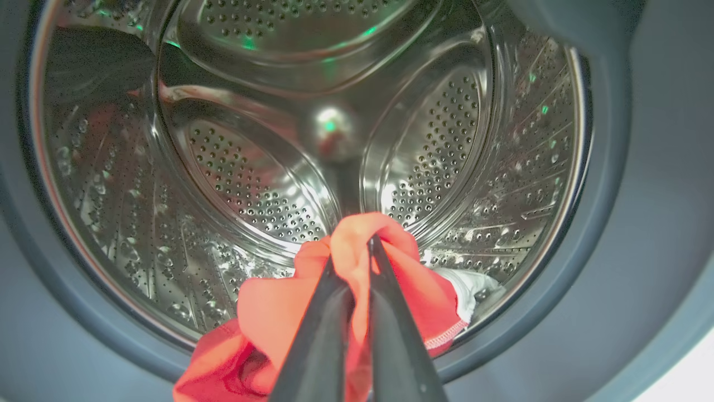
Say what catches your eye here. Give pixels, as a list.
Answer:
- red garment (279,312)
- steel drum (251,168)

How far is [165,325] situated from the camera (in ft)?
0.69

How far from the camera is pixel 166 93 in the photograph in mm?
299

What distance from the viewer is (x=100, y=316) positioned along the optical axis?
0.17m

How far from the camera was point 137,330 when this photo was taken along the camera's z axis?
0.19m
